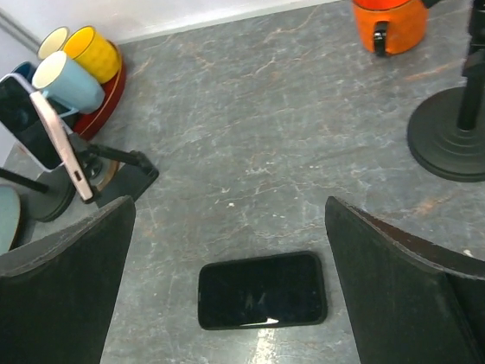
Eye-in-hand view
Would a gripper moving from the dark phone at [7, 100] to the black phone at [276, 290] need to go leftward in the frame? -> No
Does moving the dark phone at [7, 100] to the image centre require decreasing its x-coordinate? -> No
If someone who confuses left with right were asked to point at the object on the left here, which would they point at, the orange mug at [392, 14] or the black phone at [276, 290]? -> The orange mug
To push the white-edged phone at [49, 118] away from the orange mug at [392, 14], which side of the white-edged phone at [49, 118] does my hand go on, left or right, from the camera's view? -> Right
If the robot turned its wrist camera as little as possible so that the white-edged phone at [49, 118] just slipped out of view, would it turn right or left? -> Right
